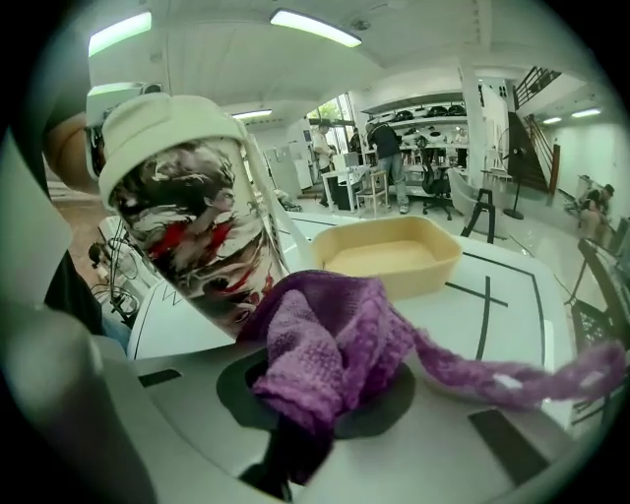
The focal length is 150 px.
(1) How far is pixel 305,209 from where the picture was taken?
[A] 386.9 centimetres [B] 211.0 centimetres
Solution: [A]
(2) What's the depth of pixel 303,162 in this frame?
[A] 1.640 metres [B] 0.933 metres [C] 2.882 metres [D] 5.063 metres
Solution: [D]
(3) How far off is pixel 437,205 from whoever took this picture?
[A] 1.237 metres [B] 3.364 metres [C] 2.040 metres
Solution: [C]
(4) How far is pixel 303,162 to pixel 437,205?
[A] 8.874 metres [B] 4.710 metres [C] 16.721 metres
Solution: [B]
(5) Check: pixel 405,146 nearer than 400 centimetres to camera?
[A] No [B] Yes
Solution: [B]
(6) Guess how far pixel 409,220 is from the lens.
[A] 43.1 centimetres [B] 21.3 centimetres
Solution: [B]
